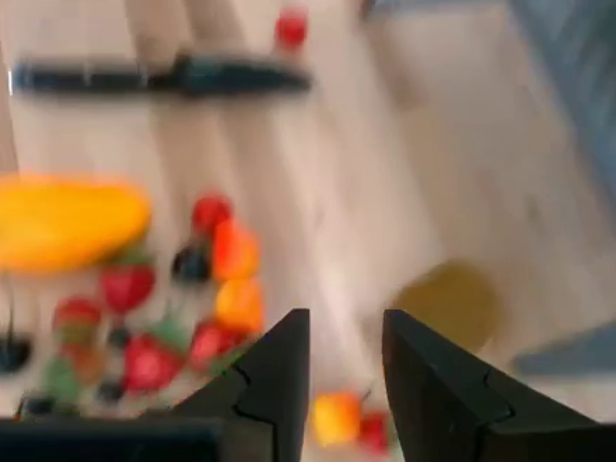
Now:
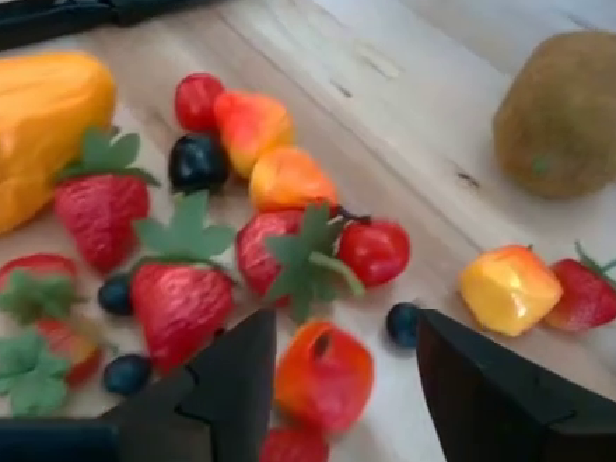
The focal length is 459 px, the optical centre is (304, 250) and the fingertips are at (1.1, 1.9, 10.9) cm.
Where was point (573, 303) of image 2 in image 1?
[367, 433]
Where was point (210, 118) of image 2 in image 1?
[211, 232]
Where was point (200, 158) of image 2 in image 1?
[193, 266]
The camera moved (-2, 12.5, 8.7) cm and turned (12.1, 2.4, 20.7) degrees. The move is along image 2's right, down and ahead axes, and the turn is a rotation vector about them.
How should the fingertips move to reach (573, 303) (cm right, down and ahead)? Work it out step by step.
Same point in image 1: (367, 433)
Lens distortion: small
Without the rotation = (367, 433) rotated by (-12.1, -2.4, -20.7) degrees = (439, 517)
Shift in y = 517 − 303 = 214 px
Pixels from centre = 517 − 250 = 267 px
Depth = (focal length × move down − pixels from centre × move ahead) ÷ shift = (459 × 12.5 − 267 × 8.7) ÷ 214 = (5737.5 − 2322.9) ÷ 214 = 3414.6 ÷ 214 = 16.0 cm
Right of the camera = (x − centre x) × depth ÷ focal length = (573 − 304) × 16.0 ÷ 459 = 9.4 cm
Down from the camera = (y − centre y) × depth ÷ focal length = (303 − 250) × 16.0 ÷ 459 = 1.8 cm
From the fingertips = (right, down, depth) − fingertips = (9.4, 1.8, 16.0) − (1.1, 1.9, 10.9) = (8.3, -0.1, 5.1) cm
Between the fingers? no
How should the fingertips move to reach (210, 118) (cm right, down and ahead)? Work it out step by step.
Same point in image 1: (211, 232)
Lens distortion: small
Without the rotation = (211, 232) rotated by (-12.1, -2.4, -20.7) degrees = (206, 367)
Shift in y = 367 − 118 = 249 px
Pixels from centre = 367 − 250 = 117 px
Depth = (focal length × move down − pixels from centre × move ahead) ÷ shift = (459 × 12.5 − 117 × 8.7) ÷ 249 = (5737.5 − 1017.9) ÷ 249 = 4719.6 ÷ 249 = 19.0 cm
Right of the camera = (x − centre x) × depth ÷ focal length = (210 − 304) × 19.0 ÷ 459 = -3.9 cm
Down from the camera = (y − centre y) × depth ÷ focal length = (118 − 250) × 19.0 ÷ 459 = -5.5 cm
From the fingertips = (right, down, depth) − fingertips = (-3.9, -5.5, 19.0) − (1.1, 1.9, 10.9) = (-5.0, -7.4, 8.1) cm
Between the fingers? no
